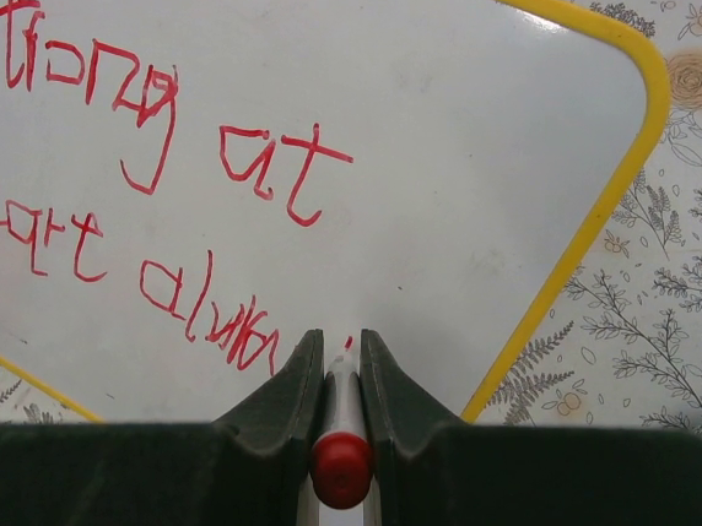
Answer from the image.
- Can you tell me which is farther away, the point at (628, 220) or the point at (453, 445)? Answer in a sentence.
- The point at (628, 220) is more distant.
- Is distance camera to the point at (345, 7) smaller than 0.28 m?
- yes
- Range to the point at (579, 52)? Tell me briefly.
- Roughly 0.14 m from the viewpoint.
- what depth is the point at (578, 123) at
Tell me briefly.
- Roughly 0.15 m from the viewpoint.
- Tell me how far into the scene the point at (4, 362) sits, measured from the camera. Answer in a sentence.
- It's roughly 0.29 m from the lens.
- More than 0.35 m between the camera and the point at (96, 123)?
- no
